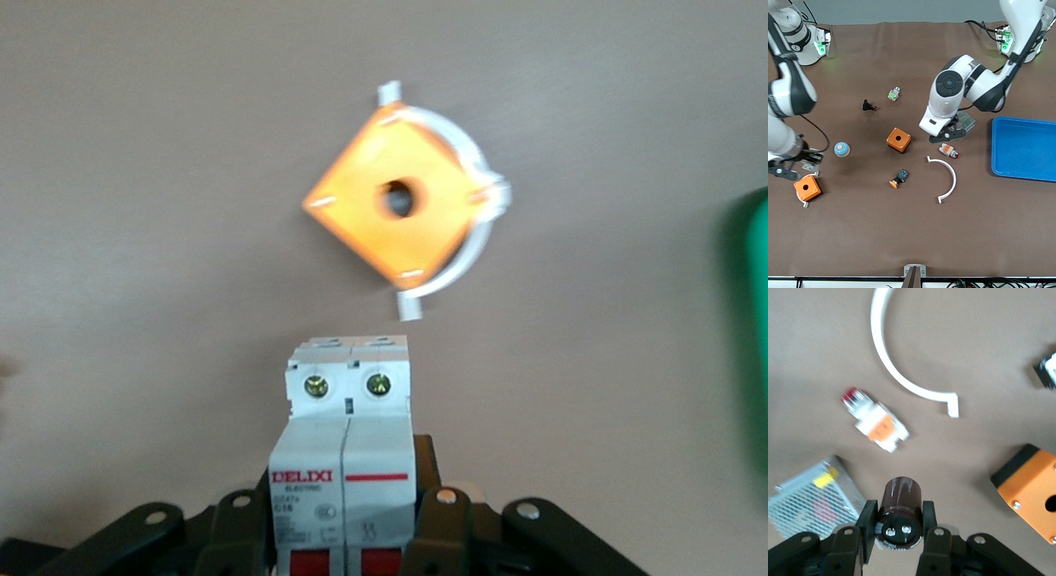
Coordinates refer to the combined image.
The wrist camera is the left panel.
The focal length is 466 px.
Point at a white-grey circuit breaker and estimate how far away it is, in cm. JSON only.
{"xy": [343, 449], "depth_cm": 11.7}
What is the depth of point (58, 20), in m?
0.295
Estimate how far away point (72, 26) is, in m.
0.296
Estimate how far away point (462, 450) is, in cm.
35.0
